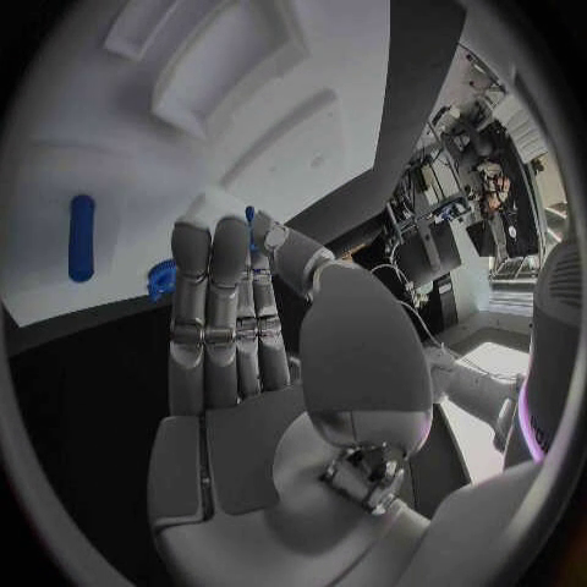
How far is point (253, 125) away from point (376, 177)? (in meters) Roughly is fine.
Approximately 0.26 meters.
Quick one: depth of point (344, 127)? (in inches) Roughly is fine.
Looks like 5 inches.
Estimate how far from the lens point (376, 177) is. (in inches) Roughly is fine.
Roughly 10 inches from the viewpoint.
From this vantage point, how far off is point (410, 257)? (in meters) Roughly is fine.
It's about 1.01 meters away.
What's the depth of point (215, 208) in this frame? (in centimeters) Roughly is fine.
15 centimeters, roughly.
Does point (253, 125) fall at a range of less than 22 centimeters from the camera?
Yes
